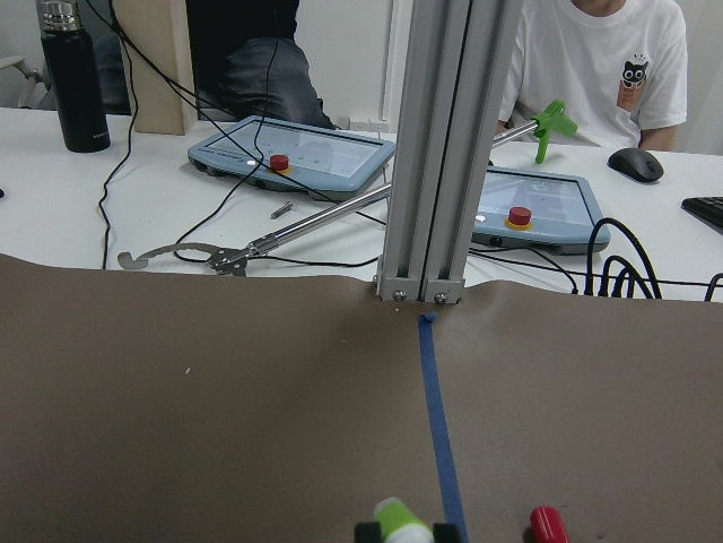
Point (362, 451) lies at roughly 30.0 cm from the camera.
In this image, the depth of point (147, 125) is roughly 95.1 cm.
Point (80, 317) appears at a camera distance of 37.6 cm.
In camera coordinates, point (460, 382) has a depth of 35.1 cm.
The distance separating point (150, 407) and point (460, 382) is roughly 19.7 cm.
